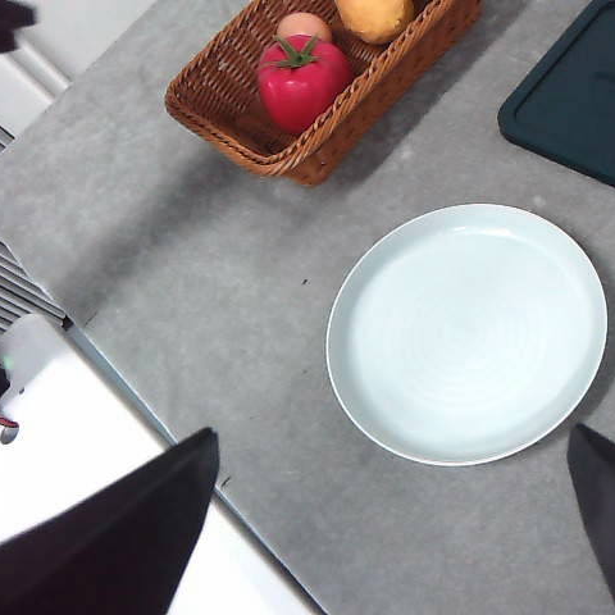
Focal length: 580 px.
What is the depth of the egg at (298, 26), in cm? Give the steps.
Physical size ≈ 4.7 cm
Endpoints: (278, 25), (330, 28)
Apparent size = √((330 - 278)² + (28 - 25)²) = 52 px
Distance from the camera = focal length · physical size / apparent size = 580 · 4.7 / 52 = 52.4 cm
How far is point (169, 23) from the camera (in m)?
0.71
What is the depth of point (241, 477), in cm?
40.1
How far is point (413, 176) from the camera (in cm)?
47.0
